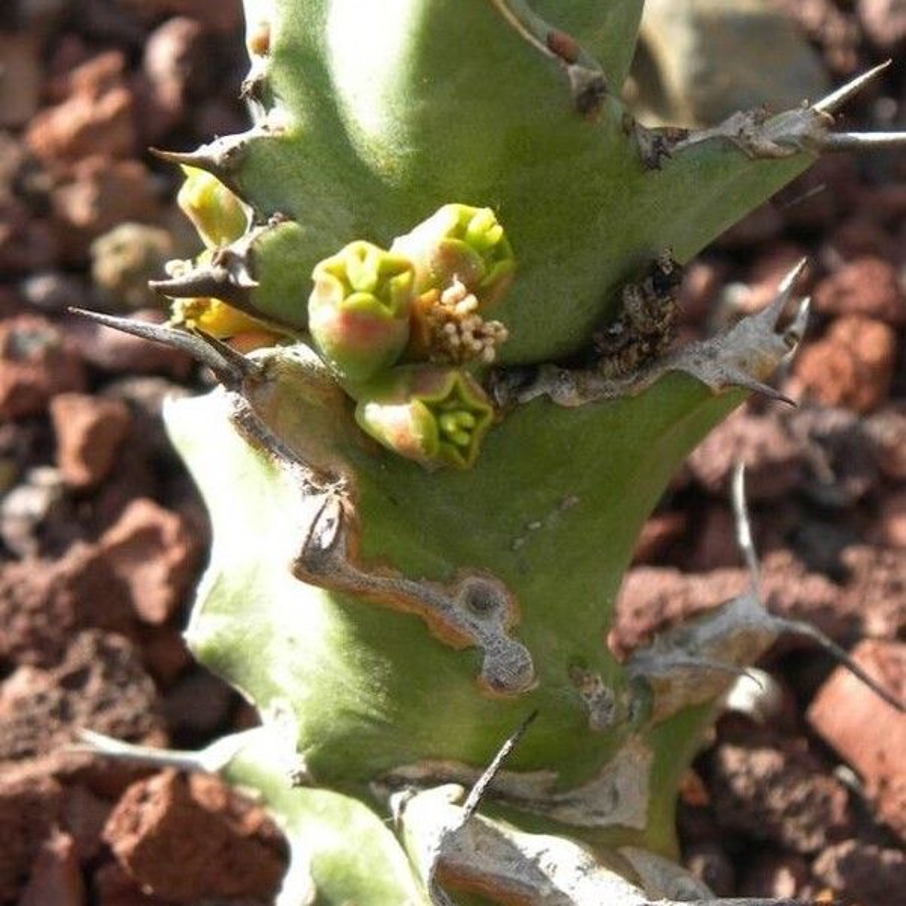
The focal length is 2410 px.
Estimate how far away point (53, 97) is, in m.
0.284
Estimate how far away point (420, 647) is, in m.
0.165
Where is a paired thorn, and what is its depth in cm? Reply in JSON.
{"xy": [788, 622], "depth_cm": 18.7}
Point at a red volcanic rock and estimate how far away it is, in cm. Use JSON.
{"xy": [849, 364], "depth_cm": 25.7}
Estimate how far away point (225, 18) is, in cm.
28.7
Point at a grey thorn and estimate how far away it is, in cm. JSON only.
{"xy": [183, 345], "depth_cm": 15.2}
